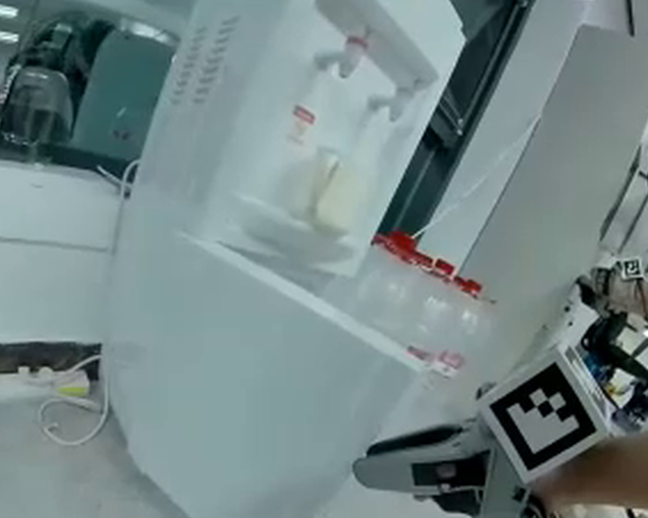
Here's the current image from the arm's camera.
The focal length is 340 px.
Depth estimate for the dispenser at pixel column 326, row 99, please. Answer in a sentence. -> Its depth is about 470 millimetres.
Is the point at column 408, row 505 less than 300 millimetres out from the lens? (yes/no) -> No.
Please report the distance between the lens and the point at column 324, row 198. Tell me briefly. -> About 427 millimetres.
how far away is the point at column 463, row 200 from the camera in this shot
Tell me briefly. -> Roughly 1598 millimetres.
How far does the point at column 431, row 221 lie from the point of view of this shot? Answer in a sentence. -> I'd say 1673 millimetres.
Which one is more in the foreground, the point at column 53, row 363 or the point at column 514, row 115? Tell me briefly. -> The point at column 53, row 363, I think.
